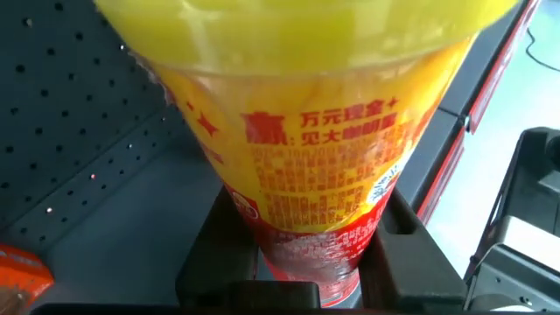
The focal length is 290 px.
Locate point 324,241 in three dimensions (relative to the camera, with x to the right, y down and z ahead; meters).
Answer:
(0.011, 0.020, 0.069)

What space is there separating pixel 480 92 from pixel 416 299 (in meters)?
0.436

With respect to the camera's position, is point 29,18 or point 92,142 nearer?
point 29,18

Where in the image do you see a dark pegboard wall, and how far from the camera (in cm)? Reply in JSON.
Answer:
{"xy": [60, 114], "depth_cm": 25.2}

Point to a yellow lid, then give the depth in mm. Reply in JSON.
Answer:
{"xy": [305, 35], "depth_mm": 33}

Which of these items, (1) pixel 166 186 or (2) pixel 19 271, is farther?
(1) pixel 166 186

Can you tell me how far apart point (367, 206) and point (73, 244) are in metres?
0.346

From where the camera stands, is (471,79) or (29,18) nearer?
(29,18)

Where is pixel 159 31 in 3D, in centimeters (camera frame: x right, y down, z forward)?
(-1.5, -1.6, 3.6)

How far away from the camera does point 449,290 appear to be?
0.065m

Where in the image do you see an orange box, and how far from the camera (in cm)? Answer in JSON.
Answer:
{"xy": [21, 271], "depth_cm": 24.6}

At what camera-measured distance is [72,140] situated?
0.889ft

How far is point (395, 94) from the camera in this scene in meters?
0.040

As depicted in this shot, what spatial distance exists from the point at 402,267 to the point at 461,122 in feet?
1.215

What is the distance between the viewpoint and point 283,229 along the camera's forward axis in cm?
6.7

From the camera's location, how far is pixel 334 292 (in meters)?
0.098

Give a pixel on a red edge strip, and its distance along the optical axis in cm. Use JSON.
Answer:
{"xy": [481, 96], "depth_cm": 39.0}

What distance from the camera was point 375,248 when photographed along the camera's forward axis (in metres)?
0.080

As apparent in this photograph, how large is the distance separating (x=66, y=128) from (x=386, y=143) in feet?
0.995

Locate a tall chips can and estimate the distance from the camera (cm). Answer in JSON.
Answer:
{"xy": [316, 166], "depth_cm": 4.9}

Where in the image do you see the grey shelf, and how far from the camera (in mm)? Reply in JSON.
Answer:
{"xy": [150, 218], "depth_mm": 315}

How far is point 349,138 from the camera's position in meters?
0.045

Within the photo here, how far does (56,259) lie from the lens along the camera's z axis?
29.2cm
